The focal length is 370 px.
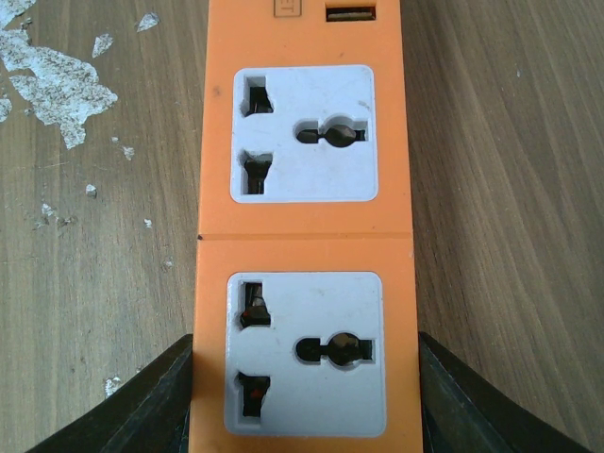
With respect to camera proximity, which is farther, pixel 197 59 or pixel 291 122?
pixel 197 59

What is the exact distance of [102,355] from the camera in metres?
0.113

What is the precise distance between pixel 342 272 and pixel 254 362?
0.088 ft

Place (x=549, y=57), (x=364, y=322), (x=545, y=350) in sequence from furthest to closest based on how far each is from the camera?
(x=549, y=57), (x=545, y=350), (x=364, y=322)

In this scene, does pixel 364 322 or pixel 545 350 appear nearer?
pixel 364 322

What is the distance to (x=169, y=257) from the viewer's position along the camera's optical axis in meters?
0.119

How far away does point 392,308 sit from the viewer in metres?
0.079

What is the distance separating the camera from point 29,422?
10.9 cm

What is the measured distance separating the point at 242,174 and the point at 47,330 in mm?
86

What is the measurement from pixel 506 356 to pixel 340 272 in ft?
0.207

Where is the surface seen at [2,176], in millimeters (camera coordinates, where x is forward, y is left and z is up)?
(129, 106, 18)

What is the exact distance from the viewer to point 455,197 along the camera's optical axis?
118mm

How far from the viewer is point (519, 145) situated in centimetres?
12.1

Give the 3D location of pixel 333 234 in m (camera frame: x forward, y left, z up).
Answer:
(0.082, -0.007, -0.001)

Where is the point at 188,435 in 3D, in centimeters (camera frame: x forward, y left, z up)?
(7.8, 2.5, -4.4)

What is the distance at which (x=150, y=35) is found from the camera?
13.9 cm

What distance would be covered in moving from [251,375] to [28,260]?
9.3 cm

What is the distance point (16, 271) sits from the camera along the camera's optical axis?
0.120 meters

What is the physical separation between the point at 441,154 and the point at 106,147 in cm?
11.5

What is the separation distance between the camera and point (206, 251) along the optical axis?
3.26 inches

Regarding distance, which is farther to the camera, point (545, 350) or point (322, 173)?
point (545, 350)

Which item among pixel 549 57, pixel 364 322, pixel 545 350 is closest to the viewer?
pixel 364 322
